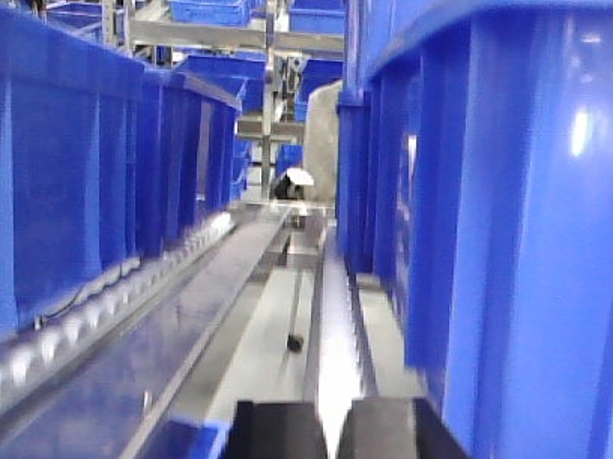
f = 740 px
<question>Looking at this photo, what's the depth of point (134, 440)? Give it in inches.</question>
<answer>10.1 in</answer>
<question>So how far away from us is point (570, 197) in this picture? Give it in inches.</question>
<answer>7.5 in</answer>
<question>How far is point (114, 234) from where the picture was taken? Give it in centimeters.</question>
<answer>57.8 cm</answer>
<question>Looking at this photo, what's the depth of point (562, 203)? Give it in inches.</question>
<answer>7.5 in</answer>
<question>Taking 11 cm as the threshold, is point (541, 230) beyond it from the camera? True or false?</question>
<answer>true</answer>
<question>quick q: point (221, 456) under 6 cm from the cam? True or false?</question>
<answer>false</answer>
